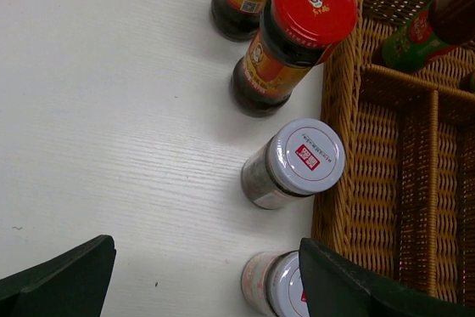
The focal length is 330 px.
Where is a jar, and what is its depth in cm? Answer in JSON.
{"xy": [299, 165], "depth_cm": 25.9}
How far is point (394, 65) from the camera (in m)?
0.375
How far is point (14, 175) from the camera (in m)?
0.302
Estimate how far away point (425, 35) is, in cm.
32.7
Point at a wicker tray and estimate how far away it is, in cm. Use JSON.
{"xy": [408, 212], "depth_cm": 35.5}
